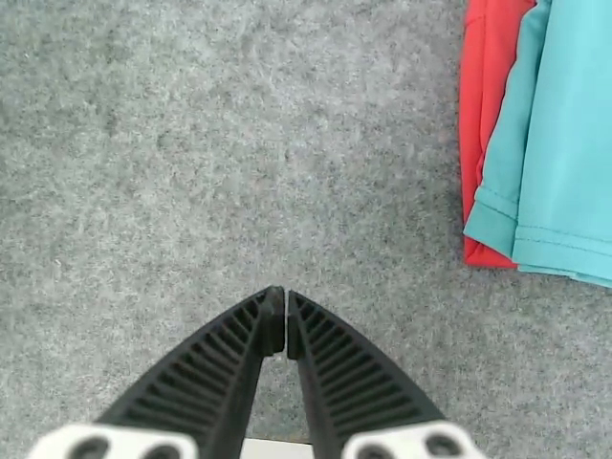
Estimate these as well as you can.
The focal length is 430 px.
I want to know how far the spot at pixel (167, 219) is from the camera. [cm]
23.8 cm
How far from the spot at pixel (167, 219) is the spot at pixel (244, 248) in cm?
4.5 cm
What's the depth to the spot at pixel (159, 234) in cm?
23.7 cm
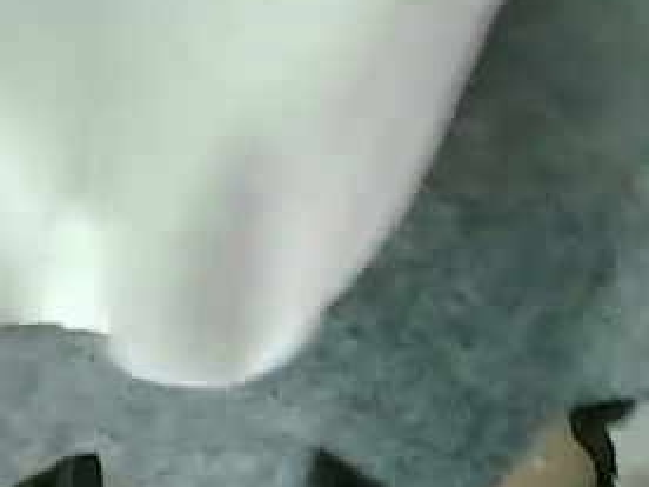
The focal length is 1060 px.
I want to know how far the spot at pixel (539, 405) is from the camera. [cm]
20.4 cm
How far from the spot at pixel (429, 161) is the spot at pixel (215, 391) in cm?
5.0 cm
What's the depth to the spot at pixel (572, 368) in cm?
20.3 cm
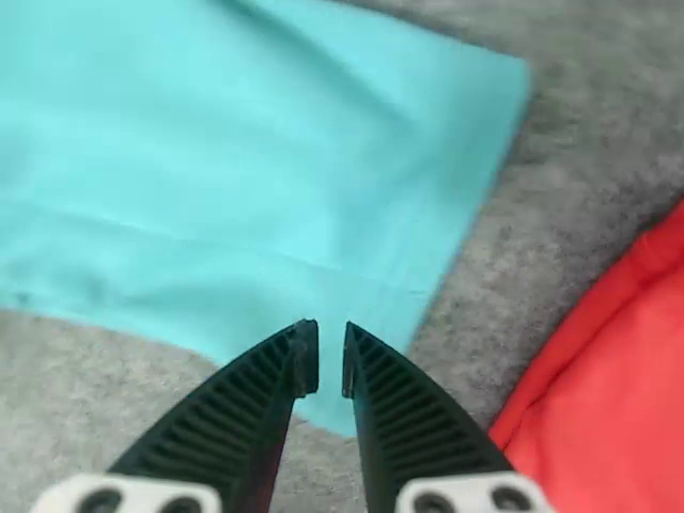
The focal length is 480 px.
I want to know how far the spot at pixel (581, 313) is from the camera. [cm]
19.1 cm
How far from the spot at pixel (379, 362) is the spot at pixel (288, 203) in cm?
8.9 cm
What's the depth to the spot at pixel (348, 95) in cm?
16.5 cm
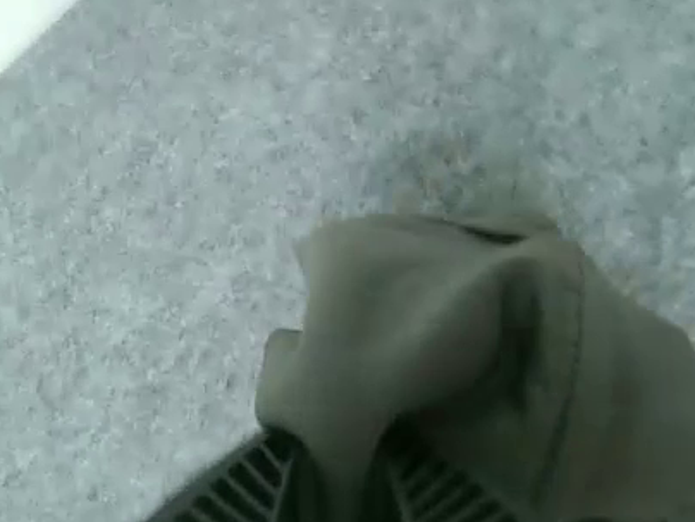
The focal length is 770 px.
I want to know how far the spot at pixel (260, 469) is from the camera. [cm]
11.6 cm
How far from the spot at pixel (568, 135) is the spot at pixel (467, 198) in cm?
4.6 cm
What's the depth to the spot at pixel (568, 135) in cm?
29.9 cm
